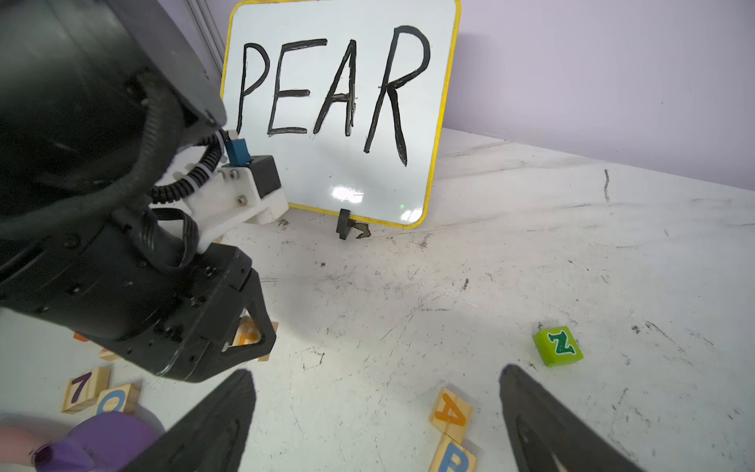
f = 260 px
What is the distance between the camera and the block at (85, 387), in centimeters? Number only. 26.9
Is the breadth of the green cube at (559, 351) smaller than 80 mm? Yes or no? Yes
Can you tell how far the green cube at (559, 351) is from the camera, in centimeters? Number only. 25.3
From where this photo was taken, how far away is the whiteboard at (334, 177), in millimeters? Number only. 367
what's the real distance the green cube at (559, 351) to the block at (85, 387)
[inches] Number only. 18.7
